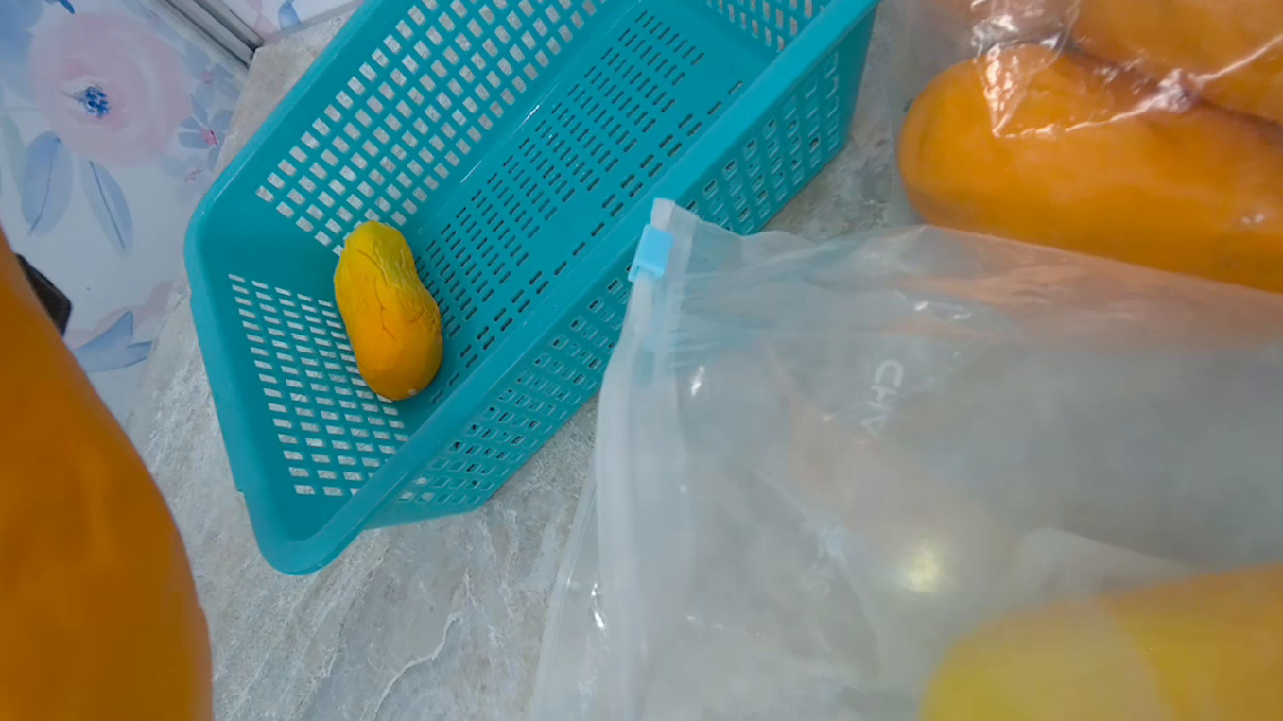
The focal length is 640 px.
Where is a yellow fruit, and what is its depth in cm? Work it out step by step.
Pixel: (383, 301)
Opposite edges: (345, 325), (430, 295)
Apparent span = √((430 - 345)² + (325 - 295)²) = 90 px
Real span ≈ 5.2 cm
Depth = focal length · real span / apparent span = 640 · 5.2 / 90 = 37.0 cm
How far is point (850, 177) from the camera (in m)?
0.319
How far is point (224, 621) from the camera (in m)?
0.423
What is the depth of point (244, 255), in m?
0.395
